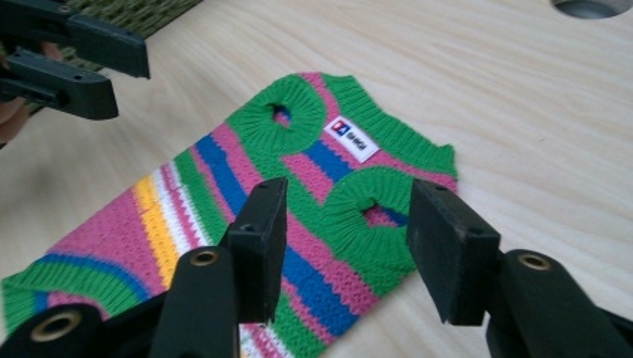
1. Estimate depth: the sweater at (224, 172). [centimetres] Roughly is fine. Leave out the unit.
21
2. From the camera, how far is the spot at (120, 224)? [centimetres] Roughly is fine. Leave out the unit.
21
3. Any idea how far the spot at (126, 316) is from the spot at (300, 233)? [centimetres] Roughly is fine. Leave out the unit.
12
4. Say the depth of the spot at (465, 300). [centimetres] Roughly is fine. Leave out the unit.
7
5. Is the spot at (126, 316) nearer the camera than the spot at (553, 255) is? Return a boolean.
true
